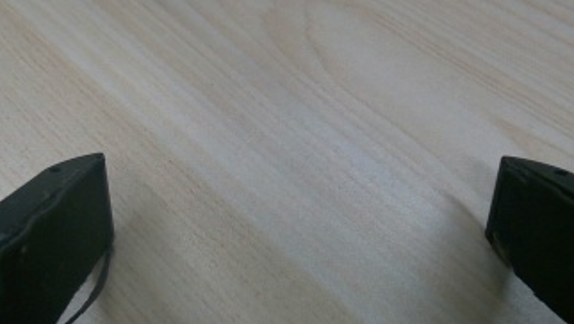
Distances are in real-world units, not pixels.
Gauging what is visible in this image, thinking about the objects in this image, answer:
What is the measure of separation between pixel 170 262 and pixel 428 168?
0.239 feet

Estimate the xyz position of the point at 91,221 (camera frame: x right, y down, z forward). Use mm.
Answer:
(-39, 12, 76)

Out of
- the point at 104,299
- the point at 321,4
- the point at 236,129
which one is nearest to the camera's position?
the point at 104,299

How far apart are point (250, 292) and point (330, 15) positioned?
0.092 m

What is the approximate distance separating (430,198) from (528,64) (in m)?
0.059

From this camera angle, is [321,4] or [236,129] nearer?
[236,129]

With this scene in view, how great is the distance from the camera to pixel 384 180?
4.21 inches

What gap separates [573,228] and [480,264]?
36 mm

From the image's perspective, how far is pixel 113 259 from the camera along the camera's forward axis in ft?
0.311

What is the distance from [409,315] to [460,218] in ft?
0.095

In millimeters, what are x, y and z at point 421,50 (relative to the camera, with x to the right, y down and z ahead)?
(43, -36, 126)

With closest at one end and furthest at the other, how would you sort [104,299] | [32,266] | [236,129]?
1. [32,266]
2. [104,299]
3. [236,129]

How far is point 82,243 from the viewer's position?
0.241ft

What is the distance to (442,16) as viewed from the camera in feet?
0.434

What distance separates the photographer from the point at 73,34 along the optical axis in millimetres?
122

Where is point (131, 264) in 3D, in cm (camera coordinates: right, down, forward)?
(-3.8, 2.5, 9.4)

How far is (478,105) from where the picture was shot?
118 mm

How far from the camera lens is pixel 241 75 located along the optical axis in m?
0.118

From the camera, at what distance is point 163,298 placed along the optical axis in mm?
92

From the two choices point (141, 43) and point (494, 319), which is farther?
point (141, 43)

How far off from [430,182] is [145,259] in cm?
7.7

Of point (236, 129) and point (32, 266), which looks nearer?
point (32, 266)

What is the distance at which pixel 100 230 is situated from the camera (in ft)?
0.260
